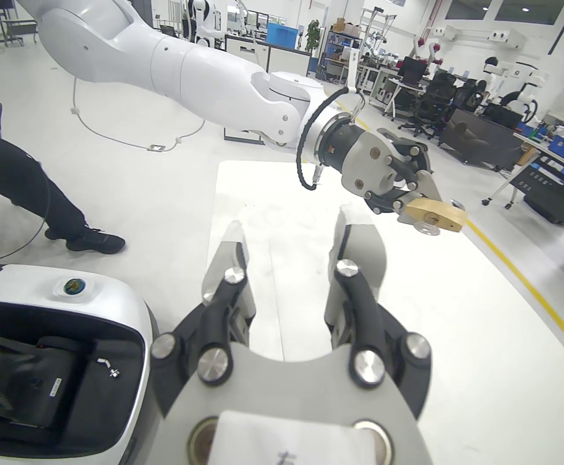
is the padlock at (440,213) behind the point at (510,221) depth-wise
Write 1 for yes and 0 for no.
0

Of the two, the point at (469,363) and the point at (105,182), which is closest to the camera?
The point at (469,363), it seems.

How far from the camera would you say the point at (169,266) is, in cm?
The camera is 110.4 cm from the point at (169,266).

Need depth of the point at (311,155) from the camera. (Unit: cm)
I'd say 27.3 cm.

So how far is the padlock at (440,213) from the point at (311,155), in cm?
Roughly 15.7 cm.

